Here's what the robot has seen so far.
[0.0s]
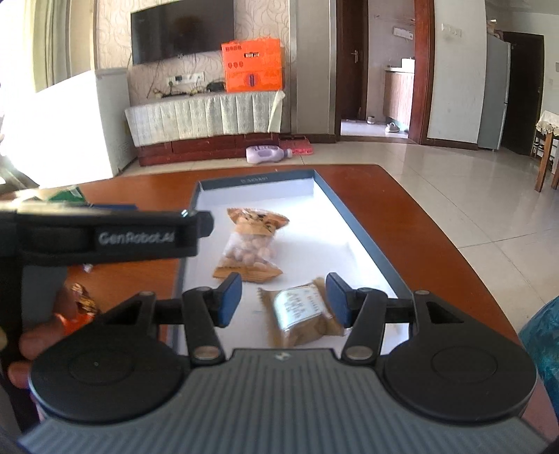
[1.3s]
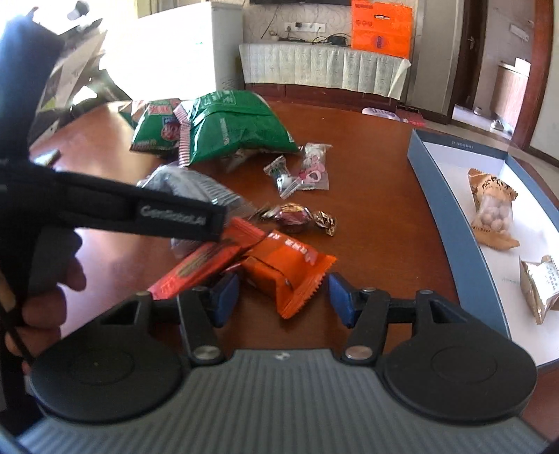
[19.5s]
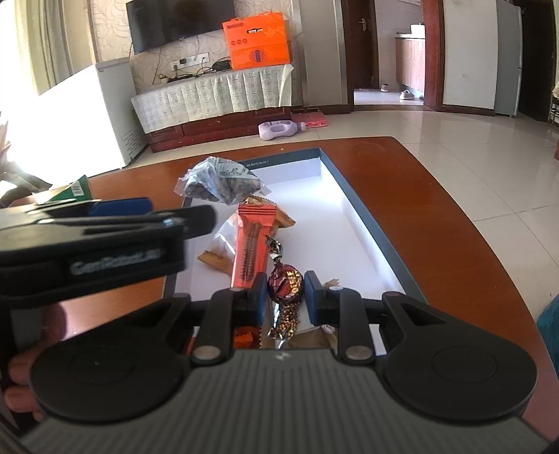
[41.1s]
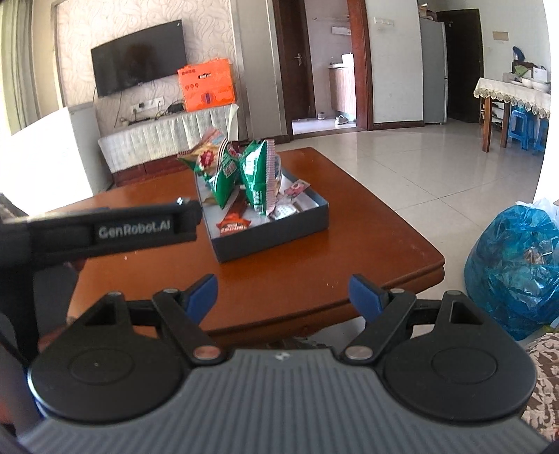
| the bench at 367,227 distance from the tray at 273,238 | 13.2 centimetres |
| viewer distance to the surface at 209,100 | 181.0 centimetres |
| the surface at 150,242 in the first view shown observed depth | 11.0 centimetres |
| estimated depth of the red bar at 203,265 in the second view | 15.3 centimetres |
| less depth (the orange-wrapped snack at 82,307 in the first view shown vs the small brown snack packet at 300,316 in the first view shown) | the small brown snack packet |
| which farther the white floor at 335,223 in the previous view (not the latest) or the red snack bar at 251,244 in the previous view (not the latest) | the white floor |
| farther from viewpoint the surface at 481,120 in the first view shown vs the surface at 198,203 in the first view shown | the surface at 481,120 in the first view shown |
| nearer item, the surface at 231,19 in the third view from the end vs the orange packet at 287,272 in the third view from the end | the orange packet at 287,272 in the third view from the end |
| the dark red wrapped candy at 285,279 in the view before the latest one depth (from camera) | 12.5 centimetres |
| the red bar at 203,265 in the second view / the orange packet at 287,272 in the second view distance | 5.8 centimetres |
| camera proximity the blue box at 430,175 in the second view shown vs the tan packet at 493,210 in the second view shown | the tan packet |
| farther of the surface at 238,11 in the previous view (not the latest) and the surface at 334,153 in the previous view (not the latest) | the surface at 238,11 in the previous view (not the latest) |
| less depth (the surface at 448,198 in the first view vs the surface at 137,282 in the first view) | the surface at 137,282 in the first view |
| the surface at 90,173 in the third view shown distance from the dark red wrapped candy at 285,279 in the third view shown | 224.7 centimetres |
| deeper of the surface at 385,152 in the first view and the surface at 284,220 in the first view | the surface at 385,152 in the first view |
